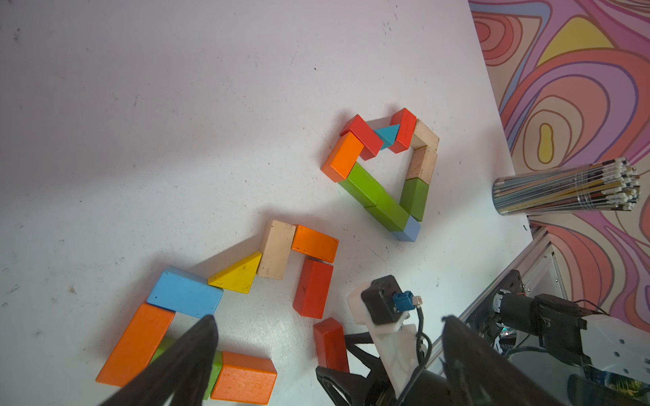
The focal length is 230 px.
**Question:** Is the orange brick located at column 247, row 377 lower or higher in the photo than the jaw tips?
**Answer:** lower

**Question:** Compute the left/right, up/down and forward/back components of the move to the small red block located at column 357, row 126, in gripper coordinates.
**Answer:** 0.045 m right; 0.028 m up; 0.274 m forward

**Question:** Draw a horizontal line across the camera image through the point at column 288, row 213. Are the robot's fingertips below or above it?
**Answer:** below

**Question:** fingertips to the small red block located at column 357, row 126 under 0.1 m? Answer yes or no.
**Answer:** no

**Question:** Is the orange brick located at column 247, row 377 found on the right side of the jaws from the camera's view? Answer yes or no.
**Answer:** no

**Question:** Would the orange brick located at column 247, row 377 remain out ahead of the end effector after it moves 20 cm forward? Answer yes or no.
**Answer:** no

